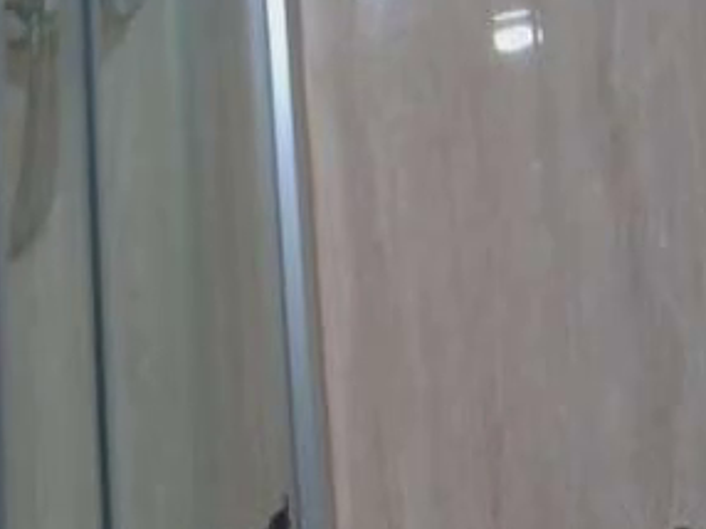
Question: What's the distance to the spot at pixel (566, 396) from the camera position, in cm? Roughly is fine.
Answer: I'd estimate 86 cm.

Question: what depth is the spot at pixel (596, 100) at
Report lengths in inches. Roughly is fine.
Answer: Estimated at 36 in.

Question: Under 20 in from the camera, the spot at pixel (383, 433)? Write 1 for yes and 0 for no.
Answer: 0

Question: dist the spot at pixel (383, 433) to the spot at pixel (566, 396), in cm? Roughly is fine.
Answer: It comes to 21 cm.

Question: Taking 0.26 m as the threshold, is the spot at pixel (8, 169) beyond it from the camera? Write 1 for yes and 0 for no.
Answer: 1

